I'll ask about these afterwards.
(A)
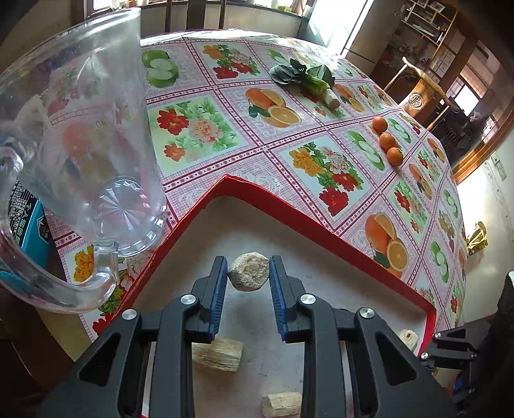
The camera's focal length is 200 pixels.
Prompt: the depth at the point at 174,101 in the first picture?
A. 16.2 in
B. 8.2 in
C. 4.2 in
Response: B

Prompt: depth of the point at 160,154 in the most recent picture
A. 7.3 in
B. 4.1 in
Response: A

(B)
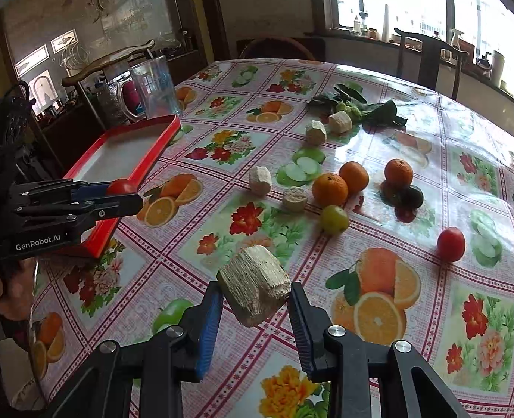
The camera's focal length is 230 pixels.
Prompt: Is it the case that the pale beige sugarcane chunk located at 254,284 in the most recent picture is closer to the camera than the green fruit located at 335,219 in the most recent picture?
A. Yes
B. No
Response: A

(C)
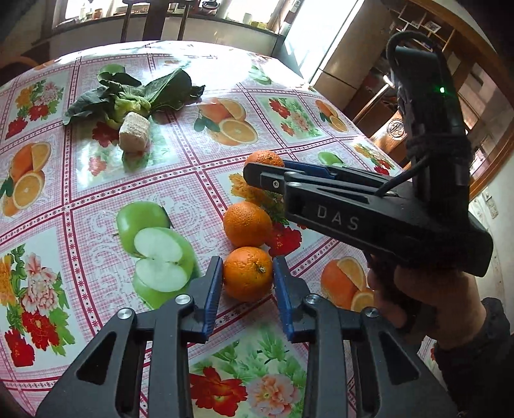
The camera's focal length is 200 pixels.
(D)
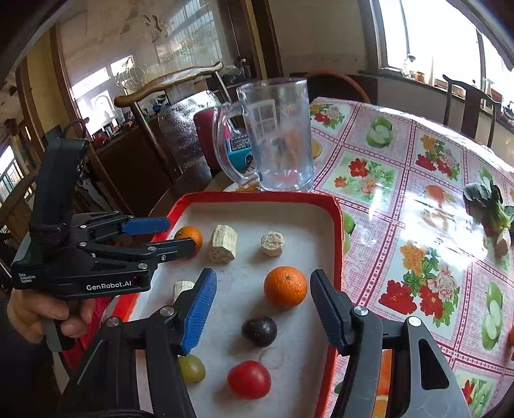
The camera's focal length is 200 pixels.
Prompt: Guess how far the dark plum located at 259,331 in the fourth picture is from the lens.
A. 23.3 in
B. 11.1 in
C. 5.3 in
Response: C

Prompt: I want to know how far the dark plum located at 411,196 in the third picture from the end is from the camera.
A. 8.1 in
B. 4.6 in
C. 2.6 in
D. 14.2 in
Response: A

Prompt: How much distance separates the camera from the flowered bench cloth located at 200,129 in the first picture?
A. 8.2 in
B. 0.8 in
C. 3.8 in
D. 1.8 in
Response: A

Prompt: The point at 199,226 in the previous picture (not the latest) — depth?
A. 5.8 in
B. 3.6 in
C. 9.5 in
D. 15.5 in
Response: A

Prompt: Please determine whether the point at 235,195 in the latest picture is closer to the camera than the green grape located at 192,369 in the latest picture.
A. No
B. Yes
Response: A

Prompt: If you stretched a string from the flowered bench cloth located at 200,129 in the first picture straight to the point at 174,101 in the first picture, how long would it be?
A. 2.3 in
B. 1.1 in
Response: A

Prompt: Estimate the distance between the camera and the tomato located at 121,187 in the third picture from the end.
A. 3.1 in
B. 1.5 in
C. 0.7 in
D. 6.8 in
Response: D

